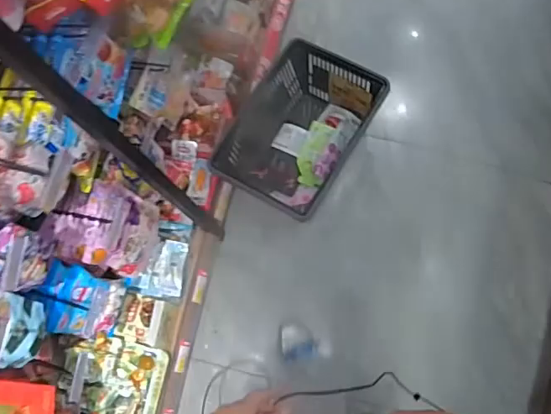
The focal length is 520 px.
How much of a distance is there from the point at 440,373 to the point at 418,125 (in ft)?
2.546

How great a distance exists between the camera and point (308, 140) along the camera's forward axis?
1545mm

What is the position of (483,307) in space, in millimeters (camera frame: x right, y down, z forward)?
(648, 293, 1491)

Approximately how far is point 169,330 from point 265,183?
1.743 feet

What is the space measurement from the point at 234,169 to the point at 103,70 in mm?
707

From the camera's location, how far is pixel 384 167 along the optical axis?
5.074 feet

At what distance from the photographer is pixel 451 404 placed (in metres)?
1.429

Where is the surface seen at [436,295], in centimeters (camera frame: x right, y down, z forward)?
(49.2, 25.8, 150.1)

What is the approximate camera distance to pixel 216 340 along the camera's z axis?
152.6cm

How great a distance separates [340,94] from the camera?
157.4cm

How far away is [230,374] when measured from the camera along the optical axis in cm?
145.4

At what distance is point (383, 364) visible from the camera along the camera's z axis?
57.61 inches

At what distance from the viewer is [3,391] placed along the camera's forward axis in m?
0.761

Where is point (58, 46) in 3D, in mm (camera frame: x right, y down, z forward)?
(-376, -296, 826)

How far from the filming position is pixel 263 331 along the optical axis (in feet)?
4.961
